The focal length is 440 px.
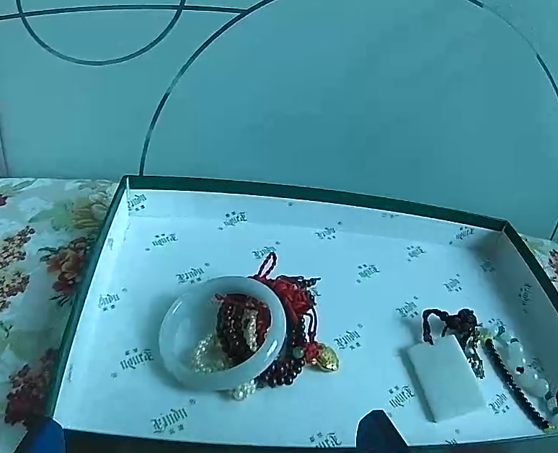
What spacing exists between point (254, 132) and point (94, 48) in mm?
166

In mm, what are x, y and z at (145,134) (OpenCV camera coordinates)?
(-123, -91, 402)

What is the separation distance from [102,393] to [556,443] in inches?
10.15

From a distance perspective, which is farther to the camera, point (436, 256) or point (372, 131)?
point (372, 131)

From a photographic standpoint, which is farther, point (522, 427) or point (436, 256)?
point (436, 256)

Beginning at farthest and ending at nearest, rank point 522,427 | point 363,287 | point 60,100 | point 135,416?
1. point 60,100
2. point 363,287
3. point 522,427
4. point 135,416

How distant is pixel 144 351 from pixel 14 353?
0.078 meters

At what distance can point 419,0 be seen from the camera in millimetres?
347

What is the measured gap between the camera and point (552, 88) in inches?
15.58

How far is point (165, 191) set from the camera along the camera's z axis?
0.327 meters

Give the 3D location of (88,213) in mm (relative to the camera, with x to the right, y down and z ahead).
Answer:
(-151, -14, 332)

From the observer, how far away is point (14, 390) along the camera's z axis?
190mm

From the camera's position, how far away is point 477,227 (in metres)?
0.371

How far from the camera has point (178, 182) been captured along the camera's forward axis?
1.066ft

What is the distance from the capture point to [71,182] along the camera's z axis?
36.7 centimetres

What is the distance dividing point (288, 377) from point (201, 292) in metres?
0.073

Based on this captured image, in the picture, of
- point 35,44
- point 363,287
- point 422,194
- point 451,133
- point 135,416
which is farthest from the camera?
point 422,194

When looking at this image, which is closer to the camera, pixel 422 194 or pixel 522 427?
pixel 522 427

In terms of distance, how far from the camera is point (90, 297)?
9.09 inches

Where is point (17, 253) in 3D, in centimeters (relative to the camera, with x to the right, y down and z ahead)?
(-18.7, 1.4, 27.9)

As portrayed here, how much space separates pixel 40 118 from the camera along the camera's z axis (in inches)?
14.82

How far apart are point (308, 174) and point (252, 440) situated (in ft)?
0.952

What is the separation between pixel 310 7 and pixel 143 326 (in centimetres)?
29.1
